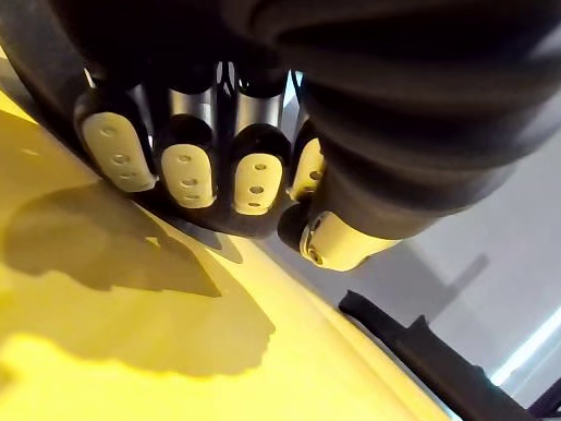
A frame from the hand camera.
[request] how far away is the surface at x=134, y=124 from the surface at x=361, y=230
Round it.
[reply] 7 cm
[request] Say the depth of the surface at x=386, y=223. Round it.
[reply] 8 cm
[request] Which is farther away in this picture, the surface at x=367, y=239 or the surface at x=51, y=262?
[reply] the surface at x=367, y=239
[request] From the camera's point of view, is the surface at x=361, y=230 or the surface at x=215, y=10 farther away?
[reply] the surface at x=361, y=230
